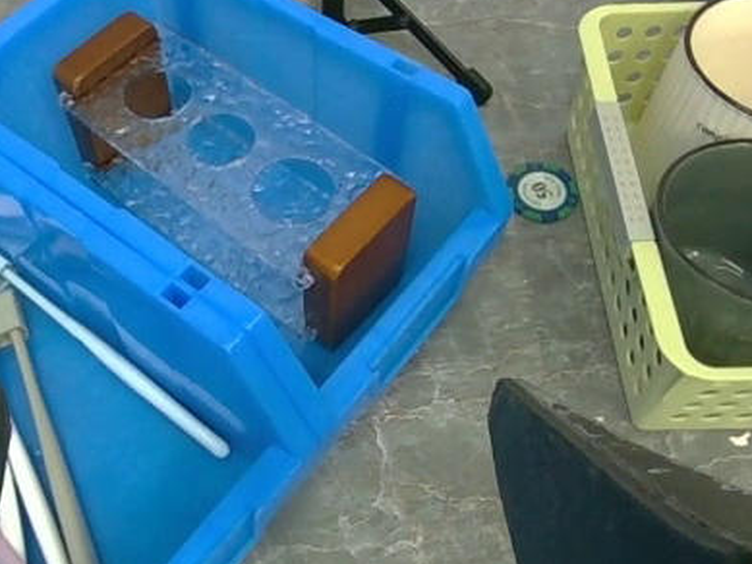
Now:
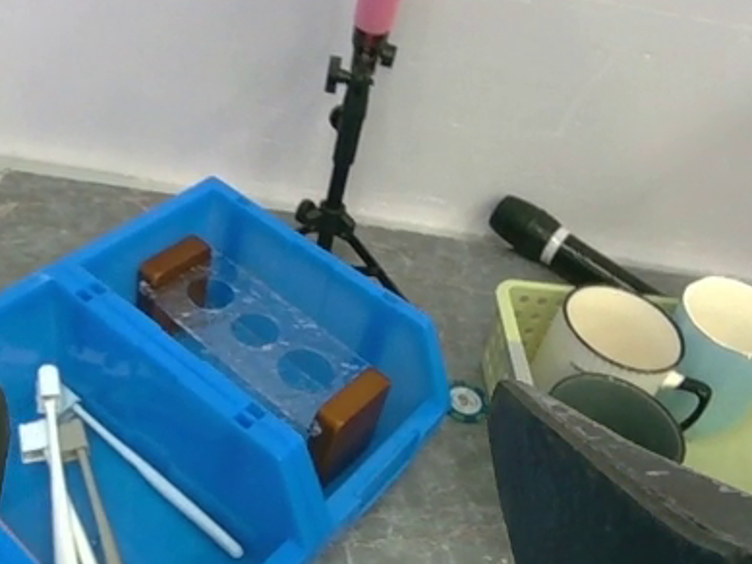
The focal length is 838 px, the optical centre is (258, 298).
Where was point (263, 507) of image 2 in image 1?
[237, 399]
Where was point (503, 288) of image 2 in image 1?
[590, 21]
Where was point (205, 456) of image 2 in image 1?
[152, 337]
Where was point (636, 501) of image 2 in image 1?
on the gripper
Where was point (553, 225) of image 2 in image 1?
out of view
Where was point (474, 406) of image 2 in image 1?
[557, 198]
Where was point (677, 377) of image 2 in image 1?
out of view
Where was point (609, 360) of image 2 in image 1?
out of view
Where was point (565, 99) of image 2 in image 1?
out of view
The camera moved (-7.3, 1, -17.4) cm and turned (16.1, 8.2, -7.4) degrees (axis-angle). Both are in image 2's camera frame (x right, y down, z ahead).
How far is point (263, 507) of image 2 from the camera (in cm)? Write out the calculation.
In image 1: (237, 399)
Lens distortion: small
Without the rotation = (237, 399) rotated by (-16.1, -8.2, 7.4) degrees = (78, 644)
Shift in x = 78 - 263 = -185 px
Pixels from centre = 78 - 258 = -180 px
Depth = (focal length · move right - pixels from centre · move ahead) / shift = (838 · (-7.3) - (-180) · (-17.4)) / (-185) = (-6117.4 - 3132) / (-185) = -9249.4 / (-185) = 50.0 cm
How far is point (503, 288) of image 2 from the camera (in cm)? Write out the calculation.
In image 1: (590, 21)
Lens distortion: small
Without the rotation = (590, 21) rotated by (-16.1, -8.2, 7.4) degrees = (462, 305)
Shift in x = 462 - 503 = -41 px
Pixels from centre = 462 - 258 = 204 px
Depth = (focal length · move right - pixels from centre · move ahead) / shift = (838 · (-7.3) - 204 · (-17.4)) / (-41) = (-6117.4 - (-3549.6)) / (-41) = -2567.8 / (-41) = 62.6 cm
